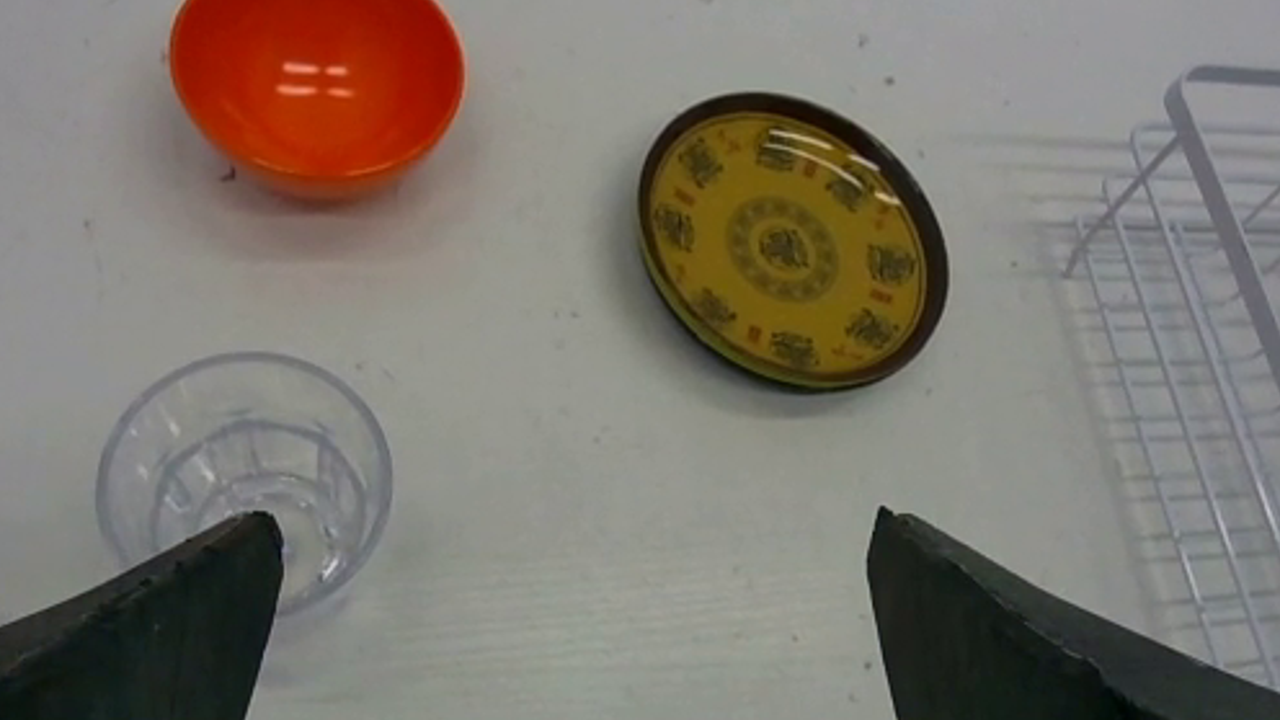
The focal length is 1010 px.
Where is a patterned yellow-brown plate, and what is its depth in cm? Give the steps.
Pixel: (790, 238)
Edges: (642, 168), (938, 316)
Size in pixels = sqrt((938 - 642)^2 + (316 - 168)^2) = 331 px
True size ≈ 15.1 cm
Distance = focal length * true size / size in pixels = 1010 * 15.1 / 331 = 46.1 cm
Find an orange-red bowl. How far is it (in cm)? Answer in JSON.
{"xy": [321, 70], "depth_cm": 42.6}
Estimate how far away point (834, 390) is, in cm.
43.8
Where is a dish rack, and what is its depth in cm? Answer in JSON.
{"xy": [1250, 267], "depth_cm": 39.1}
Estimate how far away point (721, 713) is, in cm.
39.1
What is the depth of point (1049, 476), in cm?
46.8
